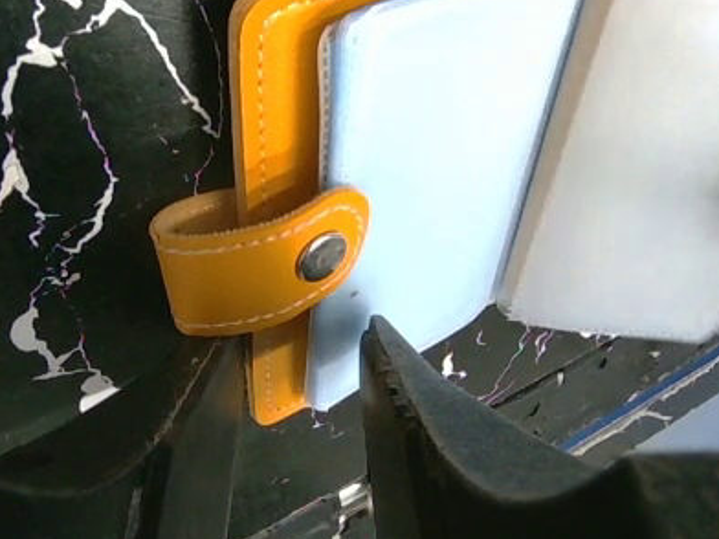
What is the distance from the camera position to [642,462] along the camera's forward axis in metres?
0.035

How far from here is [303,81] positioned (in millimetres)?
104

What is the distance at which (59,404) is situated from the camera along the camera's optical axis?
0.446 feet

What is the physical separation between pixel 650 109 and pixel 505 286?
5.7 cm

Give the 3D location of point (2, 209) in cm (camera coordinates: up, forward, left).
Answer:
(0.9, 10.3, 5.3)

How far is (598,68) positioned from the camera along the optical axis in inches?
5.23

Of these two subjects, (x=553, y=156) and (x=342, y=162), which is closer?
(x=342, y=162)

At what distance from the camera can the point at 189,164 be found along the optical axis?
0.117 metres

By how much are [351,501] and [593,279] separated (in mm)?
120

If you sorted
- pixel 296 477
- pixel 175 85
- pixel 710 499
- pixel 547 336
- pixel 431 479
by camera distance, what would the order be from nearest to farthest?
pixel 710 499
pixel 431 479
pixel 175 85
pixel 296 477
pixel 547 336

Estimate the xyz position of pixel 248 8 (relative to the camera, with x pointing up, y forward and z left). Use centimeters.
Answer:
(3.4, 9.2, 1.5)

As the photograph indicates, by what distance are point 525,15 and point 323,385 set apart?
0.084m

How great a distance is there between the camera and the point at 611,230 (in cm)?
16.2

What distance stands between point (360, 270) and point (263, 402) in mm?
38

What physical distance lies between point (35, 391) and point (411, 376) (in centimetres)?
7.2

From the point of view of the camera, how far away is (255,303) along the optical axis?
11.7 centimetres

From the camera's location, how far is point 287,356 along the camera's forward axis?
0.145m

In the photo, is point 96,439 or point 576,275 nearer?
point 96,439

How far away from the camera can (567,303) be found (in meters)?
0.180

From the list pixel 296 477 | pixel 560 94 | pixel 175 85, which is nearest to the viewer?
pixel 175 85

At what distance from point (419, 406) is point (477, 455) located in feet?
0.056

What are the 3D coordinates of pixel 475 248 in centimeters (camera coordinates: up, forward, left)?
(0.5, 16.0, -2.5)
